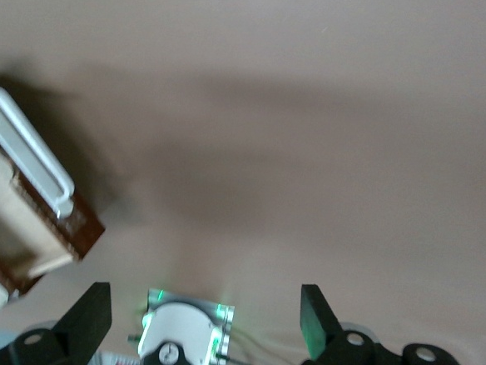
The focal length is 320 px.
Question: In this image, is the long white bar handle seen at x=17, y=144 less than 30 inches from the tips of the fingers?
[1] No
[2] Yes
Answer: 2

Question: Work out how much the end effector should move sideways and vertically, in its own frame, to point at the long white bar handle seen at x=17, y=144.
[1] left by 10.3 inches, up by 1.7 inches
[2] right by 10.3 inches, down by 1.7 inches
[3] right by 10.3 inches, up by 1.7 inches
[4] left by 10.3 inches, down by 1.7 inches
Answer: 1

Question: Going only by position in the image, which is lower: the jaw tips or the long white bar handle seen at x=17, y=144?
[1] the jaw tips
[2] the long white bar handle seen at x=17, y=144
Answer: 1

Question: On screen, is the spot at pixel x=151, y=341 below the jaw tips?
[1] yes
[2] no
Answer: 1

